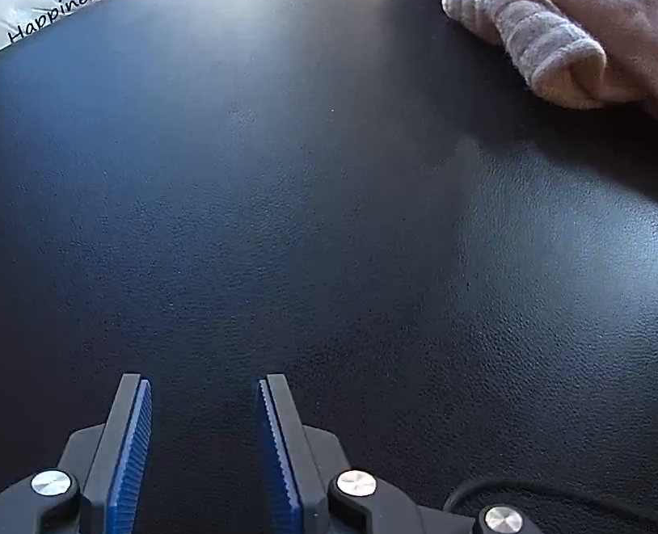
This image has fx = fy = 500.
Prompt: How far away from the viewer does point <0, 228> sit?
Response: 20.7 cm

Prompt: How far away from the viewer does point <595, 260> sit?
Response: 22.5 cm

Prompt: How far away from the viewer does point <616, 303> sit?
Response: 21.3 cm

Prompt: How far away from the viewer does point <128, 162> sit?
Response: 23.3 cm

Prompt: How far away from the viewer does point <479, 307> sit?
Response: 20.5 cm

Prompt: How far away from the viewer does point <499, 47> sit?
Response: 31.7 cm

